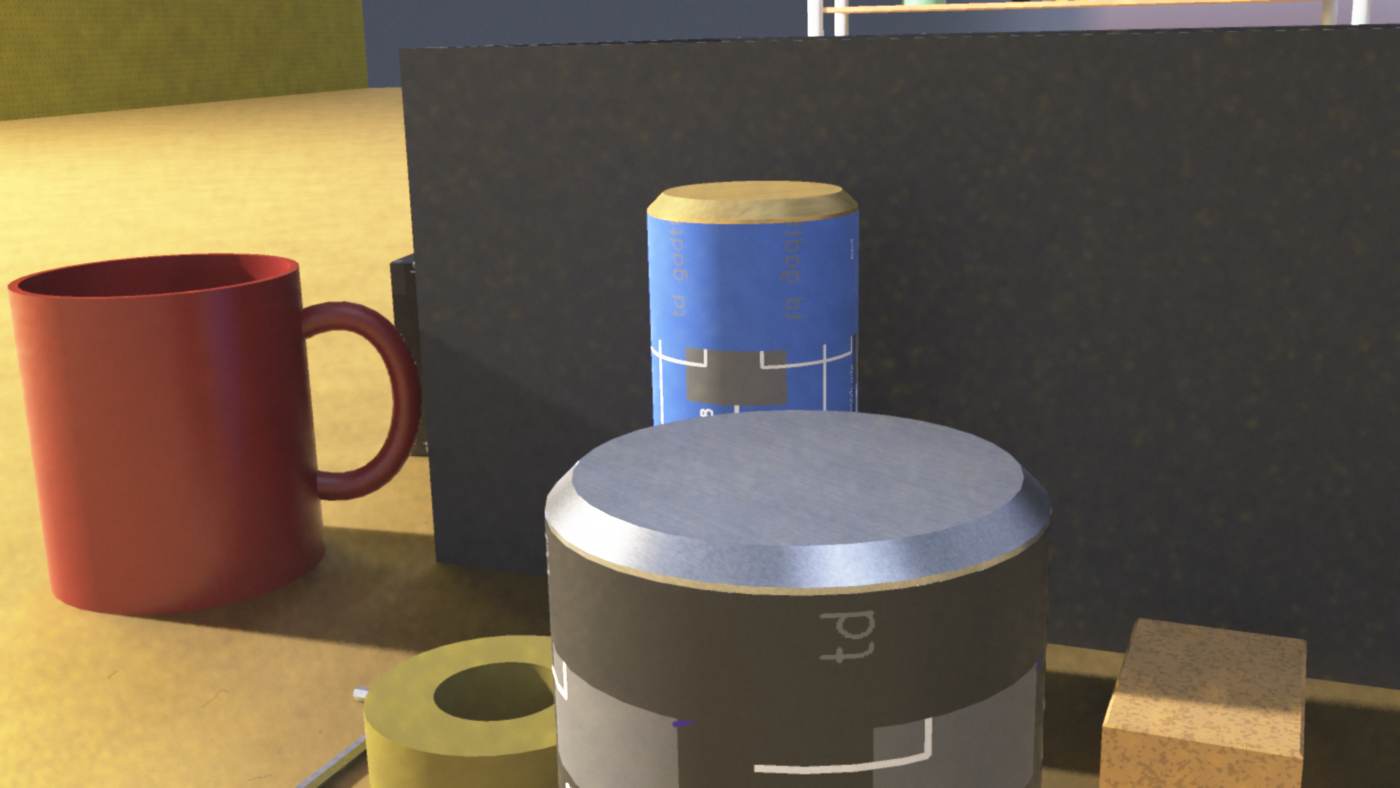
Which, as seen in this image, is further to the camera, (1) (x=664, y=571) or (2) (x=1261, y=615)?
(2) (x=1261, y=615)

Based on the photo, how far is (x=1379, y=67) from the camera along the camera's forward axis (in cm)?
34.3

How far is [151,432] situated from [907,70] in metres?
0.248

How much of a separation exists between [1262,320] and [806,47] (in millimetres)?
142

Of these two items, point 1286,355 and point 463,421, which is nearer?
point 1286,355

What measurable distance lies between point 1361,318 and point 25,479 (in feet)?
1.654

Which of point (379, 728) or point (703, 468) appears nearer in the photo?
point (703, 468)

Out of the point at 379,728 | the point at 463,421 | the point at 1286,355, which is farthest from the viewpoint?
the point at 463,421

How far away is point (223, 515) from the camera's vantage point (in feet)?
1.460

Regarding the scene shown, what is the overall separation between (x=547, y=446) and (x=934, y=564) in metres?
0.288

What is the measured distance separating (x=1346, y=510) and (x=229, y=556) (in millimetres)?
327

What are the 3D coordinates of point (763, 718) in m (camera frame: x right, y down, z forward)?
(0.008, 0.041, 0.180)

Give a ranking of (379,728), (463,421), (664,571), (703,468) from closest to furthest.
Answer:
1. (664,571)
2. (703,468)
3. (379,728)
4. (463,421)

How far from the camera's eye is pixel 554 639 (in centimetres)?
20.6

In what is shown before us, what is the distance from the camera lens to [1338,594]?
1.232ft

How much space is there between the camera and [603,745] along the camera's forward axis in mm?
194

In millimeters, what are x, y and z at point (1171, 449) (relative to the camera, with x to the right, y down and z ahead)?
(127, 15, 383)

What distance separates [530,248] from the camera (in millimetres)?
441

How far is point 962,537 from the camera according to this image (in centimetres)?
18.3

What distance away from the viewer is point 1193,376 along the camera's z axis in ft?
1.234

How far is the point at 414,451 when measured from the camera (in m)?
0.606

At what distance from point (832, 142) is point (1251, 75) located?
0.110m

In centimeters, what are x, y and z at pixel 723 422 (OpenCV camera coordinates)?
(0.4, 0.5, 23.5)
